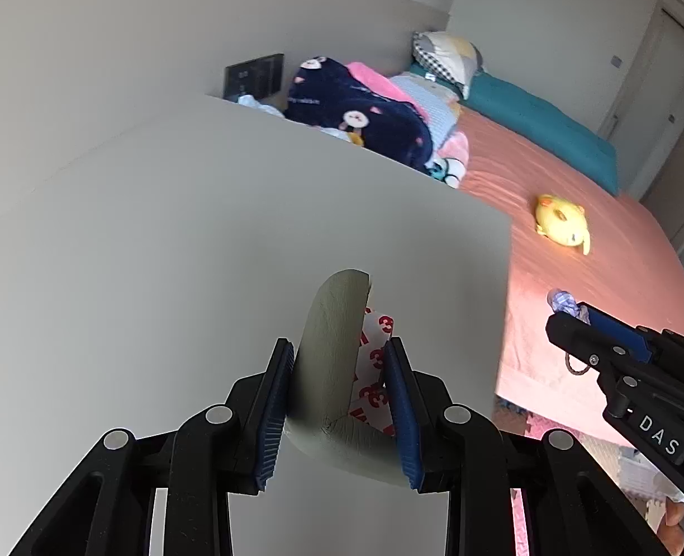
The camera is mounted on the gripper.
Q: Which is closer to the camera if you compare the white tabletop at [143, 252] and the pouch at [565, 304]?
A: The pouch.
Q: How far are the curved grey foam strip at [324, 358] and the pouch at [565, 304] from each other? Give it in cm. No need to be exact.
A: 14cm.
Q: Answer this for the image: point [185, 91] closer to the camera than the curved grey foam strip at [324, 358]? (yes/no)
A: No.
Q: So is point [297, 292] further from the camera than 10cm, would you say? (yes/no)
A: Yes.
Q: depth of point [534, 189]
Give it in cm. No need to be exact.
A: 114cm.
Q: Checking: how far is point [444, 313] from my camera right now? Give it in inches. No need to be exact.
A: 11in.
